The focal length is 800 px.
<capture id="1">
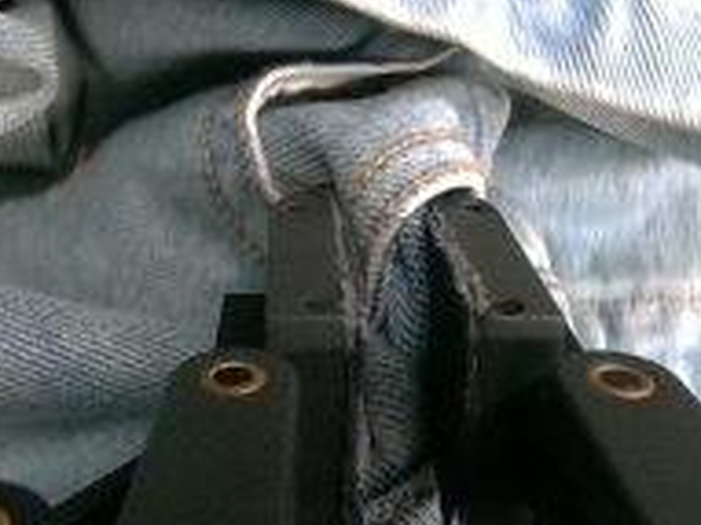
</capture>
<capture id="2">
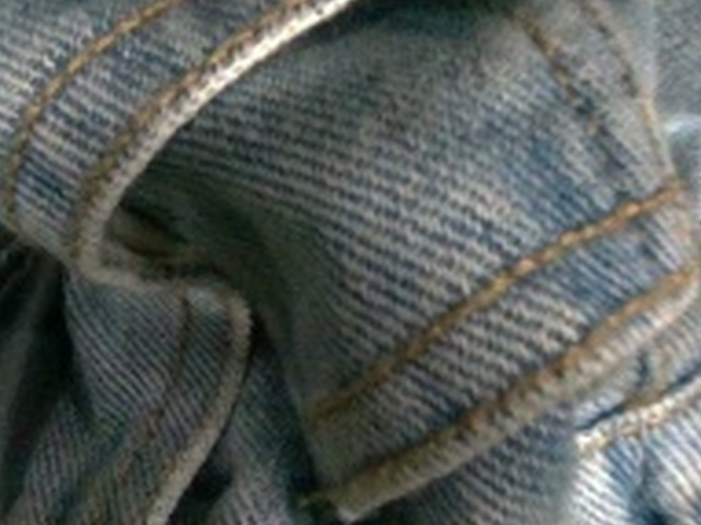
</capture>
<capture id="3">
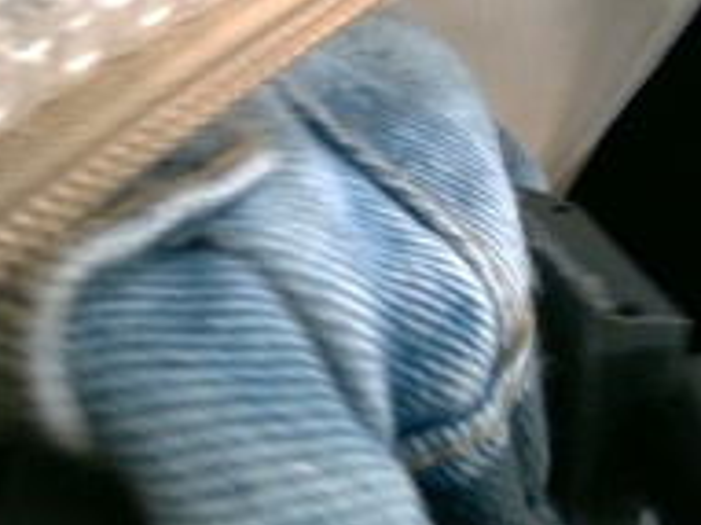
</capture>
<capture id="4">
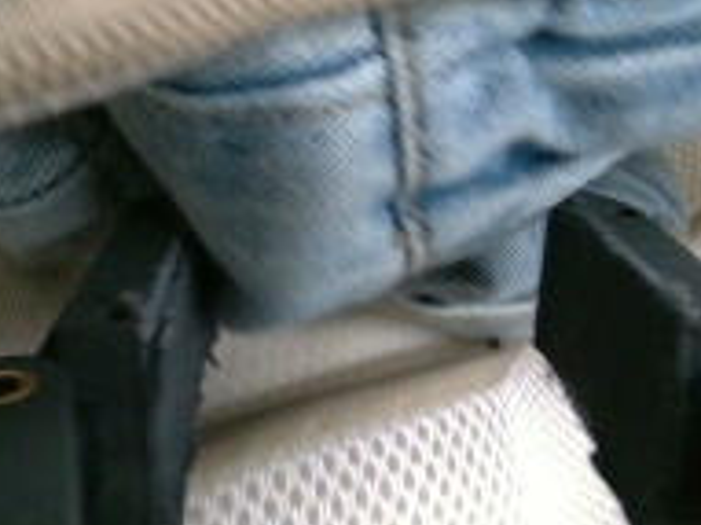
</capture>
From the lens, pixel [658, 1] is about 8.4 centimeters away.
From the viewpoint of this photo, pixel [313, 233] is 8.4 centimeters away.
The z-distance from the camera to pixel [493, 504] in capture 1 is 8.4 centimeters.
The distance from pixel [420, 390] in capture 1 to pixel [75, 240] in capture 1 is 6.3 centimeters.
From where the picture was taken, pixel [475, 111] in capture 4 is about 8.4 centimeters away.
